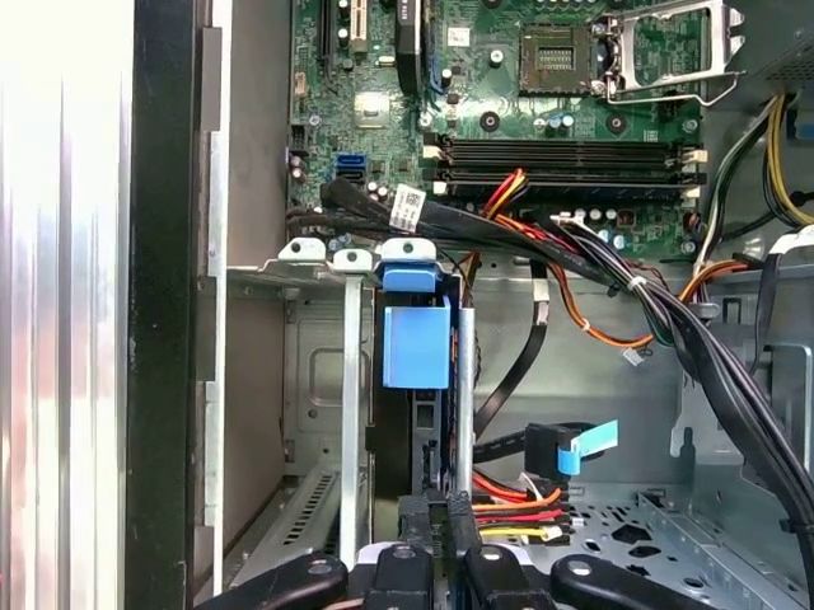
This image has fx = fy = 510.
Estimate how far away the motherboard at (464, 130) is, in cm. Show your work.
Physical size ≈ 24.2 cm
Edge pixels: (291, 130), (701, 130)
Apparent size = 701 − 291 = 410 px
Distance from the camera = focal length × physical size ÷ apparent size = 510 × 24.2 ÷ 410 = 30.1 cm
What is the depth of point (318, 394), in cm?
31.6
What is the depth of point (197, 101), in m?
0.15
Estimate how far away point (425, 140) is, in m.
0.28
